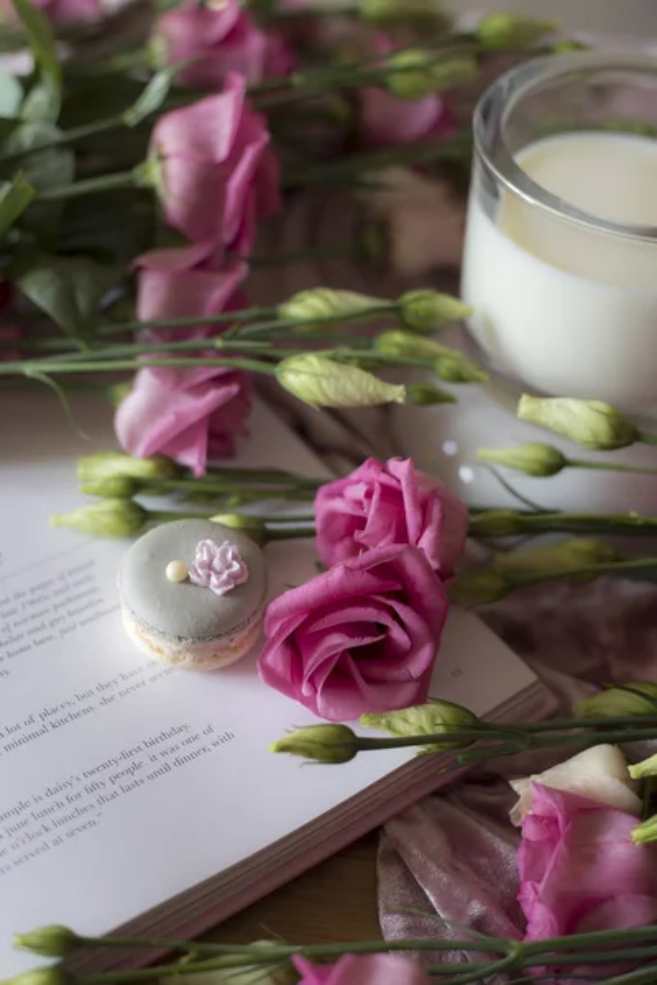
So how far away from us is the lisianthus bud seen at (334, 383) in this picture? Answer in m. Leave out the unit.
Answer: 0.563
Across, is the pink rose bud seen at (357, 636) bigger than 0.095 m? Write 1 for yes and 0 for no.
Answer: 0
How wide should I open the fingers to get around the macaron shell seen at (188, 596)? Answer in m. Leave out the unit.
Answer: 0.047
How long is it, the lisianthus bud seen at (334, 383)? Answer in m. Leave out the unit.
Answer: 0.041
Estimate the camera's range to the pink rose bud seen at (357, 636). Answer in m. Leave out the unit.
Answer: 0.546
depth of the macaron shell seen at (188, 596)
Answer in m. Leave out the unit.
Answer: 0.569
